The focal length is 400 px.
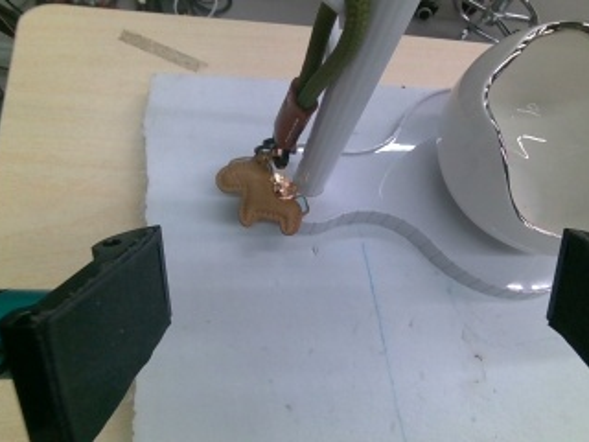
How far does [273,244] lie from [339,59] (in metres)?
0.127

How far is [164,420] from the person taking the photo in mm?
198

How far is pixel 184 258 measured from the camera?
9.16 inches

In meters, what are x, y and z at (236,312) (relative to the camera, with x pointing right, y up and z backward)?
(-0.032, -0.051, -0.226)

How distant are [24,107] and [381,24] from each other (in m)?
0.250

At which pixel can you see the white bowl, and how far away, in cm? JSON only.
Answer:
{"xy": [564, 139], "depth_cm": 26.1}

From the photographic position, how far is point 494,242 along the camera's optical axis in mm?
260

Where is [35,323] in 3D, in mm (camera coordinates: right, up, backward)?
(-35, -14, -56)

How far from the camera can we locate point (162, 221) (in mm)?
239

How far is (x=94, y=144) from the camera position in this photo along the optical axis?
27.2cm

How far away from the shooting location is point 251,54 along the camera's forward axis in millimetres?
329

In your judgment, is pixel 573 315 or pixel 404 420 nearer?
pixel 573 315

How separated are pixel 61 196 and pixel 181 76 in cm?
11.1

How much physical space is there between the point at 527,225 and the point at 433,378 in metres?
0.103

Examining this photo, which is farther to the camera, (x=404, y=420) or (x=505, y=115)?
(x=505, y=115)

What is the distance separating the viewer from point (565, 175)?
0.854ft

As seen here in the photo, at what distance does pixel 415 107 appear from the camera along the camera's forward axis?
0.296 meters
